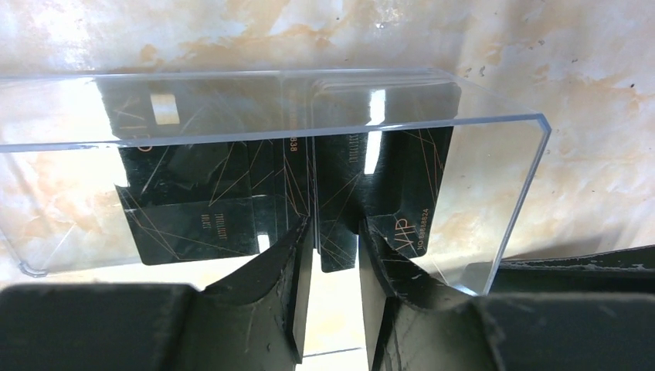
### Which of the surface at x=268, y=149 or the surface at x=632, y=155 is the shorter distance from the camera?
The surface at x=268, y=149.

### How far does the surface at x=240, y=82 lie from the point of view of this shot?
About 5.0 in.

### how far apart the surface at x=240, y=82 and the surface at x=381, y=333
About 4.0 in.

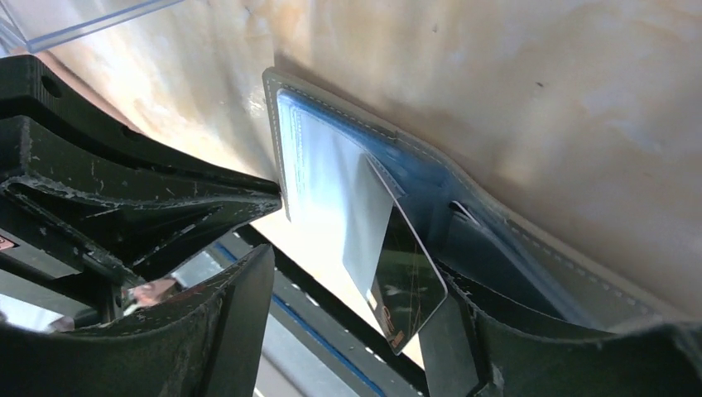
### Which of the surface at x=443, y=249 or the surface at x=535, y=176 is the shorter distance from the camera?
The surface at x=535, y=176.

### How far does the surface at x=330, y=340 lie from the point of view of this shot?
About 12.6 in.

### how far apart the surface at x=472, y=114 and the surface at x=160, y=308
About 3.6 in.

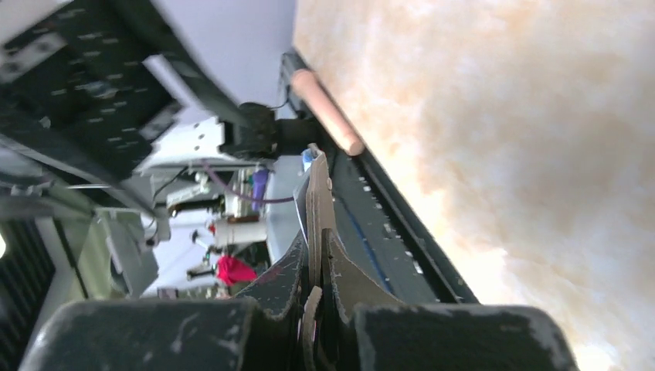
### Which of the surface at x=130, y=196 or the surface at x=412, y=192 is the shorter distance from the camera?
The surface at x=130, y=196.

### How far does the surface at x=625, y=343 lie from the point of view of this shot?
About 6.4 in.

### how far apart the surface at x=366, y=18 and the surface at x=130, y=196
About 13.1 in.

